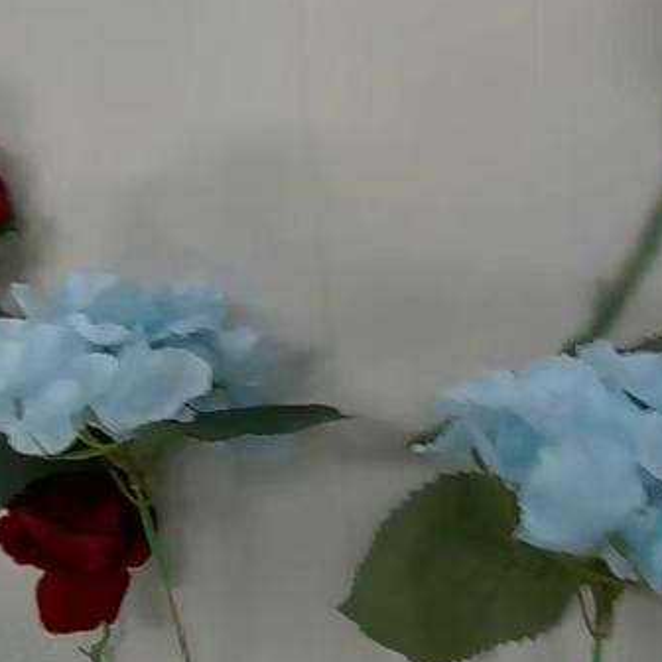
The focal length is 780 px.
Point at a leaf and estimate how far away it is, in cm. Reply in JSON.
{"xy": [450, 570], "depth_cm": 33.6}
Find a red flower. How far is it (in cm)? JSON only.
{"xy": [85, 542], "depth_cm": 40.2}
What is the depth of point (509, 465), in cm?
25.2
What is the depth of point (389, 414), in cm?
35.8
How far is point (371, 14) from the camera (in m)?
0.32
